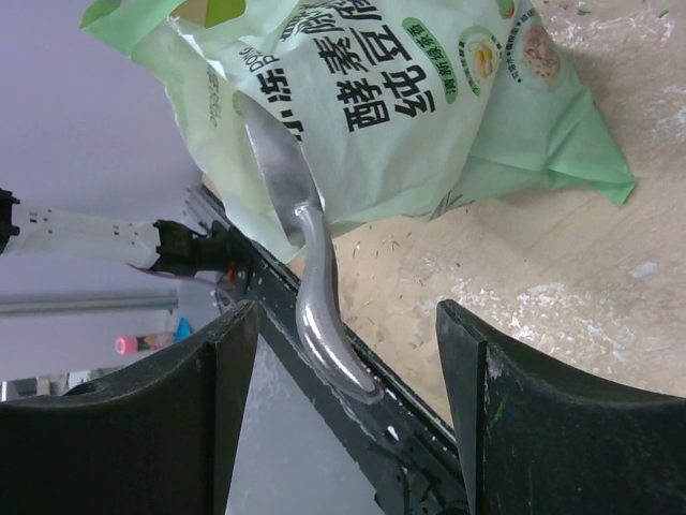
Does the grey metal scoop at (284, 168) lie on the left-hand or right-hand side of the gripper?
left
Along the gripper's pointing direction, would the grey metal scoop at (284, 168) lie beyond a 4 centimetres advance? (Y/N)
Y
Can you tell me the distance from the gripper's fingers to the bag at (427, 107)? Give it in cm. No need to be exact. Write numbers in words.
twelve centimetres
